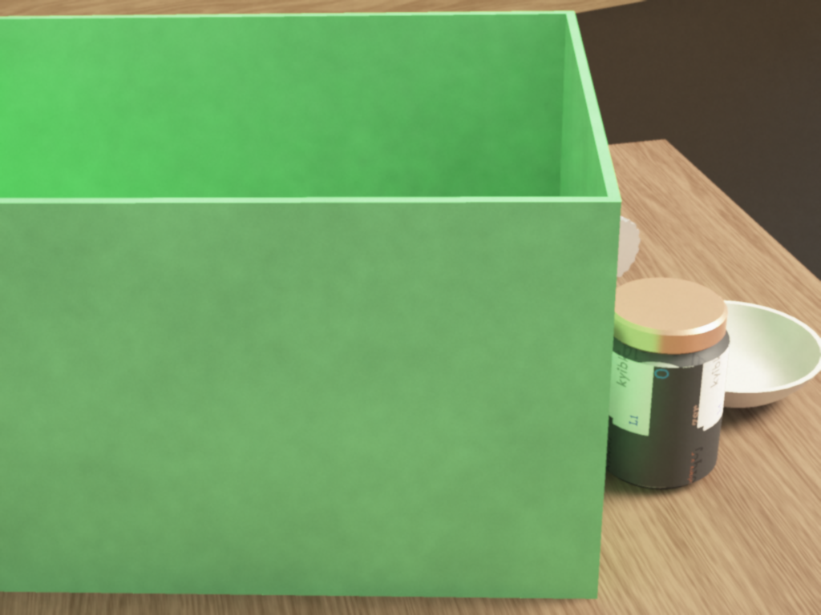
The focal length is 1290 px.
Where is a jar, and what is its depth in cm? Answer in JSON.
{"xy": [666, 383], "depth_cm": 69.7}
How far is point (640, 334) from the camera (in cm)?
69.2
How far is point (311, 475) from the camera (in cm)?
62.9
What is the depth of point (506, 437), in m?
0.613
